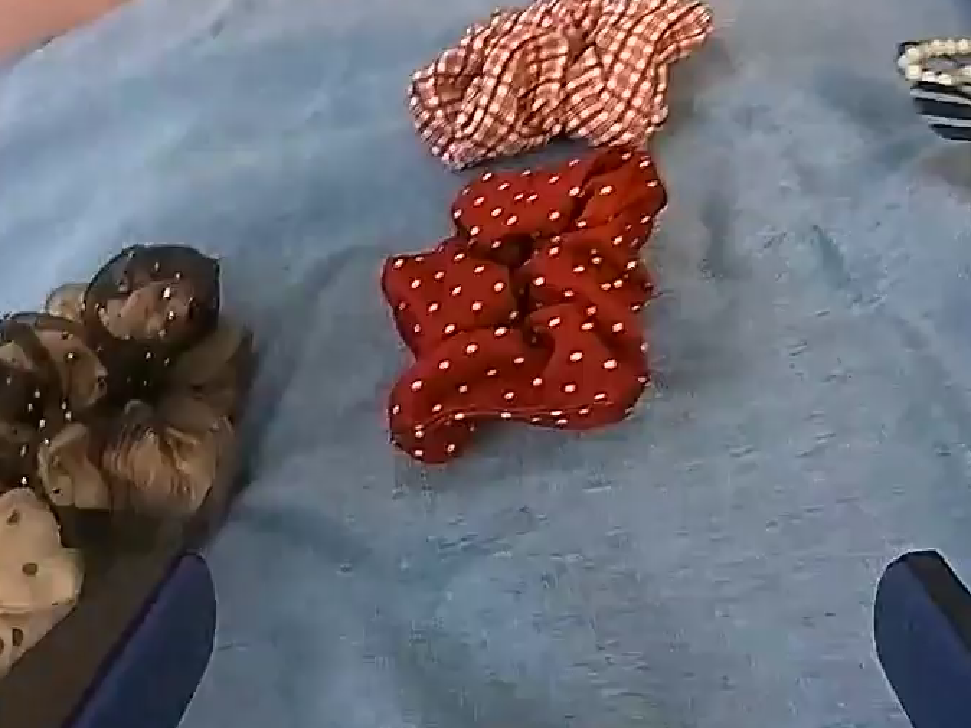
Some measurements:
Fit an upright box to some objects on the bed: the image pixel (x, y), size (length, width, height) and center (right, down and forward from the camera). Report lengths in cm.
- red polka dot scrunchie: [530, 310], [7.9, 6.5, 2.7], [1.0, -1.4, 22.3] cm

